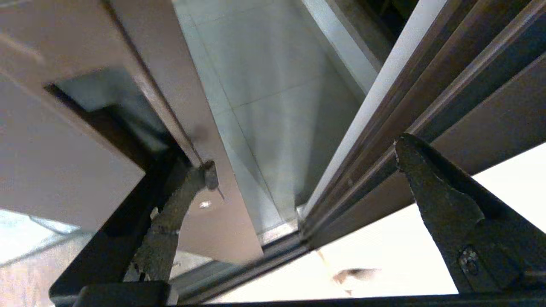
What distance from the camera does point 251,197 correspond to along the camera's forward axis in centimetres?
108.3

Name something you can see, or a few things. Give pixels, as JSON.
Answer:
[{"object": "dark frame rails", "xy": [405, 111]}, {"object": "bottom track", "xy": [239, 264]}]

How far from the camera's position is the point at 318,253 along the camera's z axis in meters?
1.001
